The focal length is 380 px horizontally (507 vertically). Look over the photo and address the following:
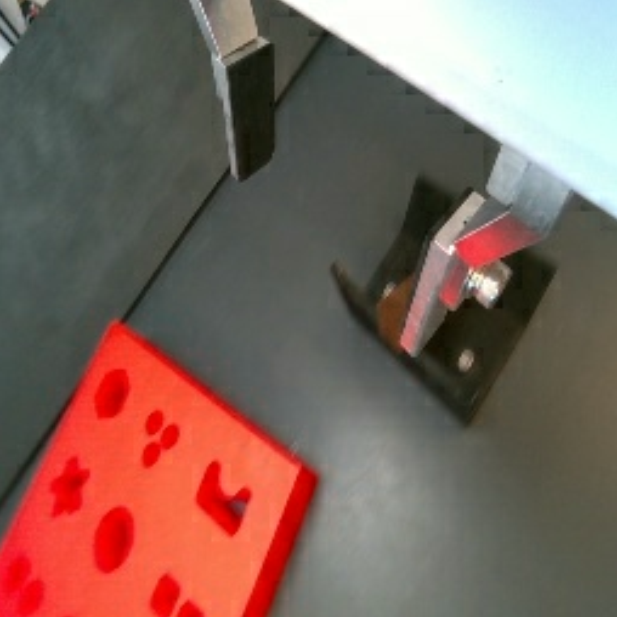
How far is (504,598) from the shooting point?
0.256 metres

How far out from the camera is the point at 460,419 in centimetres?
28.9

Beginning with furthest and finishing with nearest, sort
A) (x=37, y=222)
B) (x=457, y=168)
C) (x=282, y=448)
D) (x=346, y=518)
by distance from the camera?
(x=37, y=222) → (x=457, y=168) → (x=282, y=448) → (x=346, y=518)

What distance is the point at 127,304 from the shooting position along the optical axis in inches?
16.94

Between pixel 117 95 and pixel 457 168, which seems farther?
pixel 117 95

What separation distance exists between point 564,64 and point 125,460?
353 millimetres

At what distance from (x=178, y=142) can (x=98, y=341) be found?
0.631 feet

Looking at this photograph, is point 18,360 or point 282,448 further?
point 18,360

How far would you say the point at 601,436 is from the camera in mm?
265

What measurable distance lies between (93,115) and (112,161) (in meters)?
0.038

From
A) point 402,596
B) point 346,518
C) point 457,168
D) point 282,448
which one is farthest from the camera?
point 457,168

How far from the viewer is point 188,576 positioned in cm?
27.6

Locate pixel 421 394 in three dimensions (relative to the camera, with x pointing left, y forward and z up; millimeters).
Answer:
(-92, 311, -53)

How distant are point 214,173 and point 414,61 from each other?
0.392 metres

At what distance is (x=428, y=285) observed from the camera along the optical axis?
10.9cm

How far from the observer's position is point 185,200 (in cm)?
43.4

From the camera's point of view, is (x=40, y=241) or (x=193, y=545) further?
(x=40, y=241)

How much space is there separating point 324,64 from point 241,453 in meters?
0.349

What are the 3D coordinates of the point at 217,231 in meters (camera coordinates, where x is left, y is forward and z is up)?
(0.103, 0.431, 0.065)

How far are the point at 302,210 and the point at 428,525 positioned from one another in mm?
251

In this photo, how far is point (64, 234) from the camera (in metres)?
0.400

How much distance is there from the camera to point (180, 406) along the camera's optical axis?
32.1cm

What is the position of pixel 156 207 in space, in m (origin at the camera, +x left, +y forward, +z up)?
(0.171, 0.425, 0.085)
